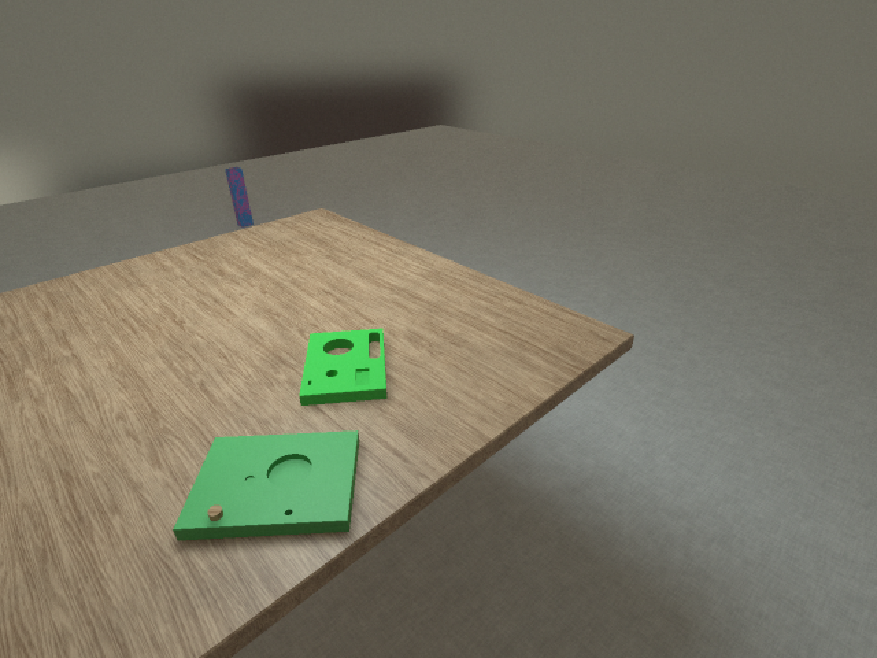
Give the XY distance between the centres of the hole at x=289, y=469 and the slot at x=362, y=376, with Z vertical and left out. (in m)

0.192

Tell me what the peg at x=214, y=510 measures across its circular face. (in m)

0.014

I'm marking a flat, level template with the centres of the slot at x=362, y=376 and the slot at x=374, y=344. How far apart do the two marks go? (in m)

0.086

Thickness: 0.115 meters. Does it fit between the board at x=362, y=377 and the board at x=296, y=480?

no

